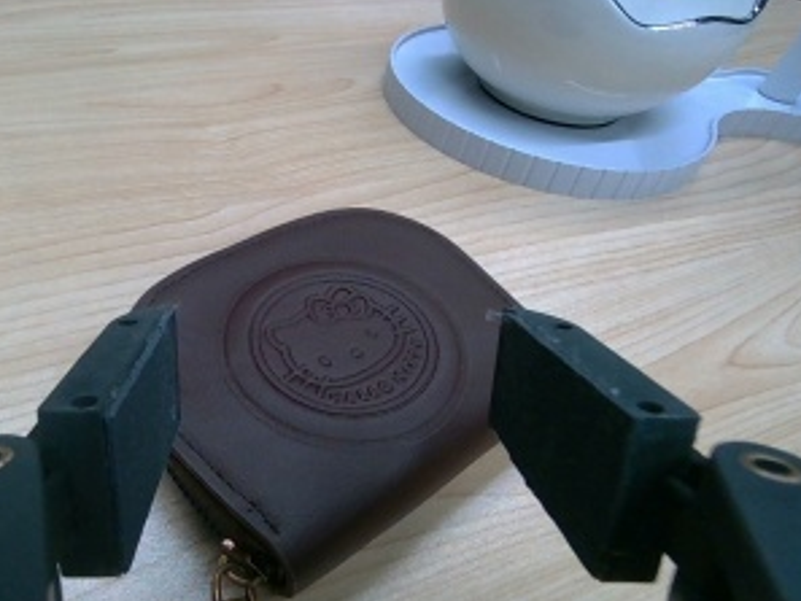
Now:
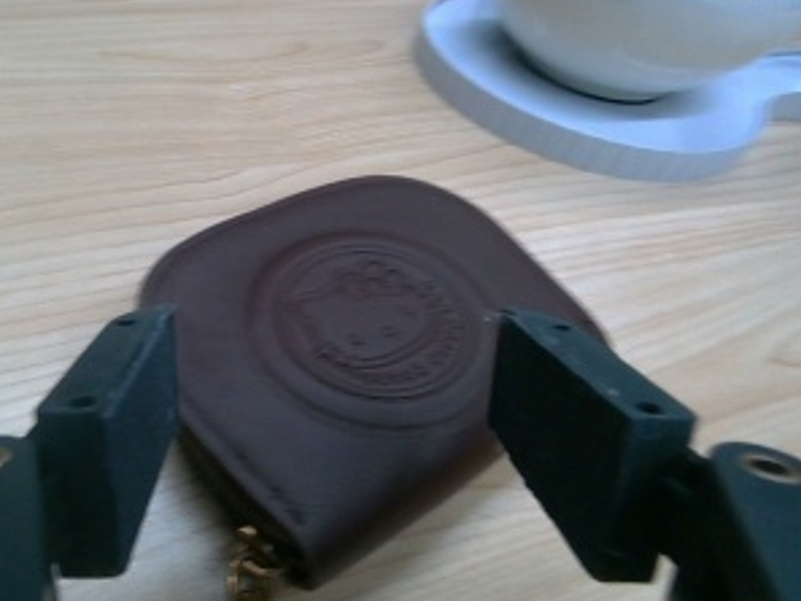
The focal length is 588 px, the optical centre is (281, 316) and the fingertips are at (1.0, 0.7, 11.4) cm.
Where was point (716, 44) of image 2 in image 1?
[661, 69]
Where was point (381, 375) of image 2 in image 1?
[349, 394]
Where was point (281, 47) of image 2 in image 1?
[257, 89]
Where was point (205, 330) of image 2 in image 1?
[187, 357]
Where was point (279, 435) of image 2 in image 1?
[255, 453]
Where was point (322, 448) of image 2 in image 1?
[295, 463]
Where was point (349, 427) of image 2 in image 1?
[320, 443]
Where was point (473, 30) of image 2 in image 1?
[437, 66]
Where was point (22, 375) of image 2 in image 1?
[20, 410]
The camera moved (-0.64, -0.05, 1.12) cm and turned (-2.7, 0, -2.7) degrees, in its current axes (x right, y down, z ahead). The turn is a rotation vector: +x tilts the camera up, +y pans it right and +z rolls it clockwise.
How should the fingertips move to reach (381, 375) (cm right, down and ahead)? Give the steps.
In image 1: (349, 394)
Lens distortion: small
Without the rotation = (349, 394) rotated by (2.7, 0, 2.7) degrees = (346, 369)
Parallax in x = 346 − 381 = -35 px
Pixels from centre = 346 − 281 = 65 px
Depth = (focal length × move right − pixels from centre × move ahead) ÷ parallax = (588 × (-0.64) − 65 × 1.12) ÷ (-35) = (-376.32 − 72.8) ÷ (-35) = -449.12 ÷ (-35) = 12.8 cm
Right of the camera = (x − centre x) × depth ÷ focal length = (381 − 281) × 12.8 ÷ 588 = 2.2 cm
Down from the camera = (y − centre y) × depth ÷ focal length = (375 − 316) × 12.8 ÷ 588 = 1.3 cm
Offset = (right, down, depth) − fingertips = (2.2, 1.3, 12.8) − (1.0, 0.7, 11.4) = (1.2, 0.6, 1.4) cm
Between the fingers? maybe
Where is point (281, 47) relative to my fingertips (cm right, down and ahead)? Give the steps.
In image 1: (257, 89)
Lens distortion: small
Without the rotation = (257, 89) rotated by (2.7, 0, 2.7) degrees = (268, 56)
Parallax in x = 268 − 281 = -13 px
Pixels from centre = 268 − 281 = -13 px
Depth = (focal length × move right − pixels from centre × move ahead) ÷ parallax = (588 × (-0.64) − (-13) × 1.12) ÷ (-13) = (-376.32 − (-14.56)) ÷ (-13) = -361.76 ÷ (-13) = 27.8 cm
Right of the camera = (x − centre x) × depth ÷ focal length = (281 − 281) × 27.8 ÷ 588 = 0.0 cm
Down from the camera = (y − centre y) × depth ÷ focal length = (47 − 316) × 27.8 ÷ 588 = -12.7 cm
Offset = (right, down, depth) − fingertips = (0.0, -12.7, 27.8) − (1.0, 0.7, 11.4) = (-1.0, -13.4, 16.4) cm
Between the fingers? no
